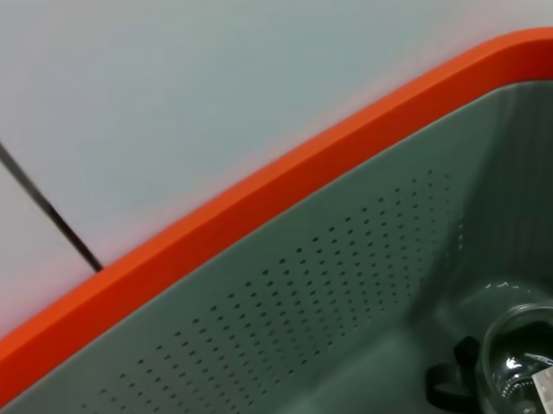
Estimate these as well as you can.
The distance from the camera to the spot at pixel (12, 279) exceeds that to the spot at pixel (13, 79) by 3.7 cm.
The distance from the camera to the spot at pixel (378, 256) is 30.7 cm.
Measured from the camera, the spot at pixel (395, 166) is 26.6 cm away.
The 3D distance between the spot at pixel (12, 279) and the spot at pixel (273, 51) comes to 13.1 cm.
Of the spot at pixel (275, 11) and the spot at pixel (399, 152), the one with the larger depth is the spot at pixel (399, 152).
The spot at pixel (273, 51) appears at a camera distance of 21.0 cm.
